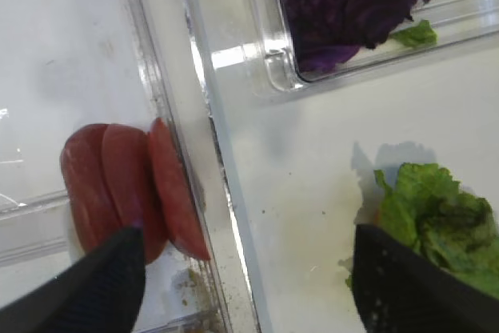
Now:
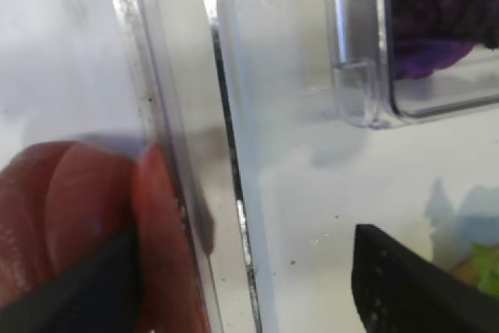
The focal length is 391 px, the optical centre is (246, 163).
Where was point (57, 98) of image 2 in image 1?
[93, 103]
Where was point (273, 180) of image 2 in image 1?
[242, 150]
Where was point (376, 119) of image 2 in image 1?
[292, 86]
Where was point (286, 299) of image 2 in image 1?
[262, 242]
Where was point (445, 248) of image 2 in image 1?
[370, 193]
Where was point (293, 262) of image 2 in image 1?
[263, 212]
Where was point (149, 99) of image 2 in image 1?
[155, 100]
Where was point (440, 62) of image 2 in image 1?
[339, 59]
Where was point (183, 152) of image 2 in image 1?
[179, 134]
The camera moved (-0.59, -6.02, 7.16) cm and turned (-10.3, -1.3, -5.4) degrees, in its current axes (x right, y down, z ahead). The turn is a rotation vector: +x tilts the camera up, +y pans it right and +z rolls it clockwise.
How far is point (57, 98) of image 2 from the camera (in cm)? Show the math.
In image 1: (93, 103)
Lens distortion: small
With the camera's turn undone = (93, 103) rotated by (10.3, 1.3, 5.4) degrees = (106, 15)
Parallax in y = 15 - 98 = -83 px
Pixels from centre = 15 - 163 = -148 px
Depth = (focal length * move down - pixels from centre * move ahead) / parallax = (391 * (-6.02) - (-148) * 7.16) / (-83) = (-2353.82 - (-1059.68)) / (-83) = -1294.14 / (-83) = 15.6 cm
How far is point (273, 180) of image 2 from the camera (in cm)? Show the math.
In image 1: (242, 150)
Lens distortion: small
With the camera's turn undone = (242, 150) rotated by (10.3, 1.3, 5.4) degrees = (256, 79)
Parallax in y = 79 - 180 = -101 px
Pixels from centre = 79 - 163 = -84 px
Depth = (focal length * move down - pixels from centre * move ahead) / parallax = (391 * (-6.02) - (-84) * 7.16) / (-101) = (-2353.82 - (-601.44)) / (-101) = -1752.38 / (-101) = 17.4 cm
